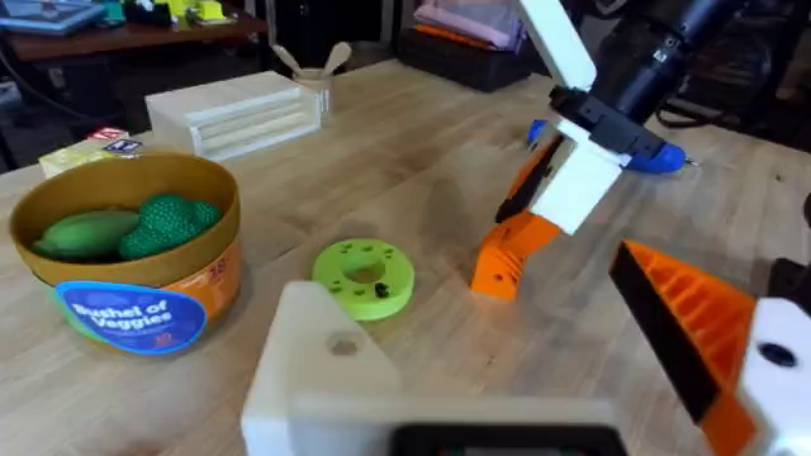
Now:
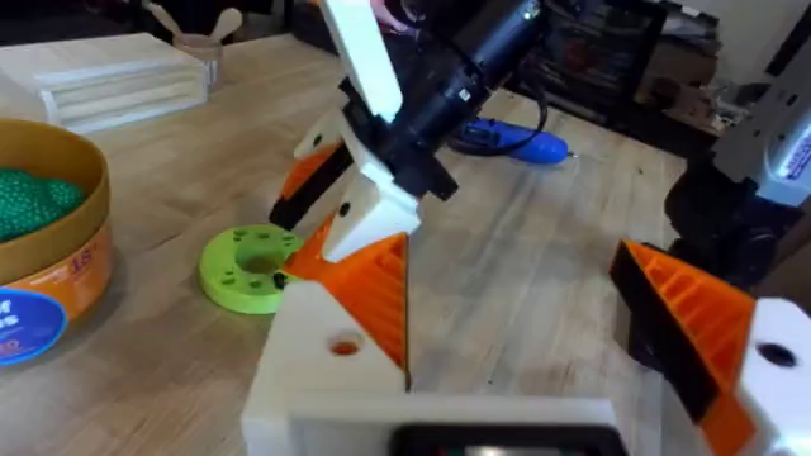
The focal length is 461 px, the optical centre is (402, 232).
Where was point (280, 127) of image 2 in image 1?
[384, 147]
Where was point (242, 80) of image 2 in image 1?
[351, 106]
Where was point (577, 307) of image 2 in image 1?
hidden
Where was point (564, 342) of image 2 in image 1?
hidden
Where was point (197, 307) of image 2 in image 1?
hidden
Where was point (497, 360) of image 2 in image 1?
[598, 378]
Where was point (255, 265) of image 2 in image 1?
[359, 275]
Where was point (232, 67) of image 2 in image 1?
[342, 95]
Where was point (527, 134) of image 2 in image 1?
hidden
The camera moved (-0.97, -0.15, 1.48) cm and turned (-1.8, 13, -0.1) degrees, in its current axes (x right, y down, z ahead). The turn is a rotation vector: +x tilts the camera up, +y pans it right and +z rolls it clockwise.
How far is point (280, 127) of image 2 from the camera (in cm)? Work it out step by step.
Same point in image 1: (384, 147)
Lens distortion: small
With the camera's turn undone = (384, 147) rotated by (1.8, -13, 0.1) degrees = (276, 128)
Disparity in x = 276 - 280 = -4 px, too small to triangulate
Depth ≈ 59.0 cm
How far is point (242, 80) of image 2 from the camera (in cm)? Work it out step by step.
Same point in image 1: (351, 106)
Lens distortion: small
With the camera's turn undone = (351, 106) rotated by (1.8, -13, 0.1) degrees = (240, 83)
Disparity in y = 83 - 80 = 3 px, too small to triangulate
Depth ≈ 67.7 cm
